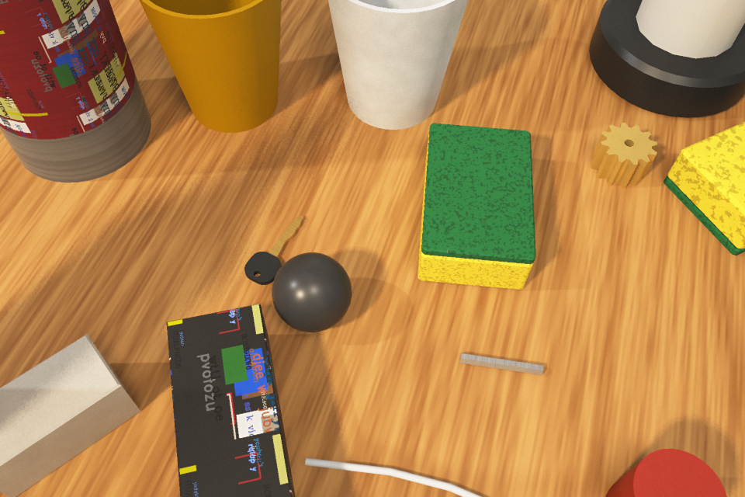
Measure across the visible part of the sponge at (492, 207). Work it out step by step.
Actual span ≈ 6.2 cm
Endpoints: (423, 202), (533, 210)
Span in pixels = sqrt((533 - 423)^2 + (210 - 202)^2) = 110 px
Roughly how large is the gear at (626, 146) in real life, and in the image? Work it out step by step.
Actual span ≈ 4.2 cm
Endpoints: (607, 184), (638, 126)
Span in pixels = sqrt((638 - 607)^2 + (184 - 126)^2) = 66 px
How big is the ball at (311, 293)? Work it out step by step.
Actual span ≈ 4.1 cm
Endpoints: (311, 252), (311, 331)
Span in pixels = 331 - 252 = 79 px
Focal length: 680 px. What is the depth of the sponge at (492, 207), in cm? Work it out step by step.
Depth = focal length * actual span / span in pixels = 680 * 6.2 / 110 = 38.3 cm
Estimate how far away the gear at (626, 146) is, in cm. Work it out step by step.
Depth = focal length * actual span / span in pixels = 680 * 4.2 / 66 = 43.3 cm
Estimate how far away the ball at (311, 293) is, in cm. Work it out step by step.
Depth = focal length * actual span / span in pixels = 680 * 4.1 / 79 = 35.3 cm
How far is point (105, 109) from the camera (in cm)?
40.1
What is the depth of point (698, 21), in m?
0.432
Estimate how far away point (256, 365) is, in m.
0.326
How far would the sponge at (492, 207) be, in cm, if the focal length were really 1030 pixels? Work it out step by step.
Depth = focal length * actual span / span in pixels = 1030 * 6.2 / 110 = 58.1 cm
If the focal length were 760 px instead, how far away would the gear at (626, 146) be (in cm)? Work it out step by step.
Depth = focal length * actual span / span in pixels = 760 * 4.2 / 66 = 48.4 cm
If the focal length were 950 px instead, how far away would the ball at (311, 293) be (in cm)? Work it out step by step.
Depth = focal length * actual span / span in pixels = 950 * 4.1 / 79 = 49.3 cm
